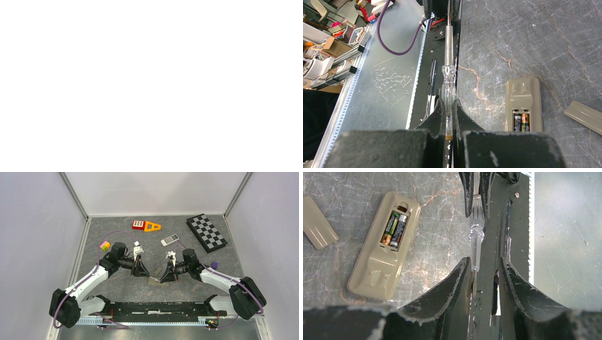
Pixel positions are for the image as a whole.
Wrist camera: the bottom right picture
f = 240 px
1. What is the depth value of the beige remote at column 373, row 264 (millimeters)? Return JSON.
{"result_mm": 259}
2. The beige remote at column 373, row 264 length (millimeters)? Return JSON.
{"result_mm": 129}
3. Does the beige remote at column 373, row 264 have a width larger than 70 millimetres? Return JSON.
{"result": false}
